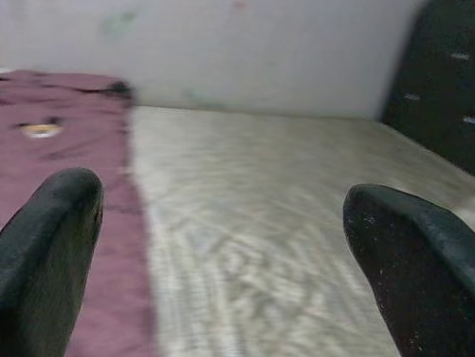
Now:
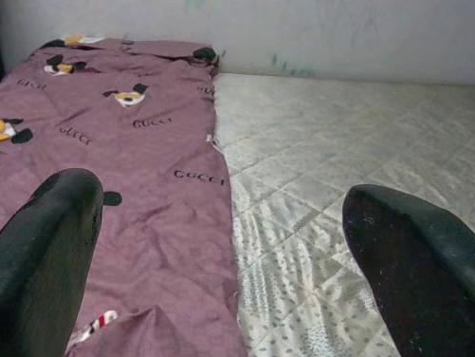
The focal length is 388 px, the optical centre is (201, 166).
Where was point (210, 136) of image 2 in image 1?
[125, 168]
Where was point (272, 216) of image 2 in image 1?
[187, 243]
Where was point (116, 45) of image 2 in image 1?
[27, 76]
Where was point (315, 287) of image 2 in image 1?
[227, 307]
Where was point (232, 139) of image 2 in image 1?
[147, 170]
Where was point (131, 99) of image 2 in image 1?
[43, 131]
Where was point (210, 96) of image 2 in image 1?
[126, 129]
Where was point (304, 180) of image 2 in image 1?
[218, 208]
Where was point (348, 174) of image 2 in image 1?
[257, 200]
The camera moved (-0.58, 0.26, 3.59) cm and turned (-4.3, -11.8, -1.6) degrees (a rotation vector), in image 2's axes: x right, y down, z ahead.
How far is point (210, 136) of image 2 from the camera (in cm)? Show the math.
Match in image 1: (125, 168)
Lens distortion: small
With the camera's turn undone = (125, 168) rotated by (4.3, 11.8, 1.6) degrees = (206, 138)
Shift in x = 206 − 210 = -4 px, too small to triangulate
Estimated depth ≈ 89.9 cm
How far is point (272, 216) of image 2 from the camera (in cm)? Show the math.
Match in image 1: (187, 243)
Lens distortion: small
With the camera's turn undone = (187, 243) rotated by (4.3, 11.8, 1.6) degrees = (266, 215)
Shift in x = 266 − 272 = -6 px, too small to triangulate
Estimated depth ≈ 70.9 cm
